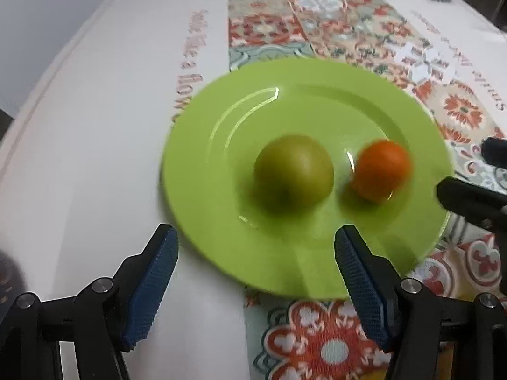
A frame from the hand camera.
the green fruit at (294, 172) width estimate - 5 cm
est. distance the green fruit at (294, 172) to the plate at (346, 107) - 12 cm
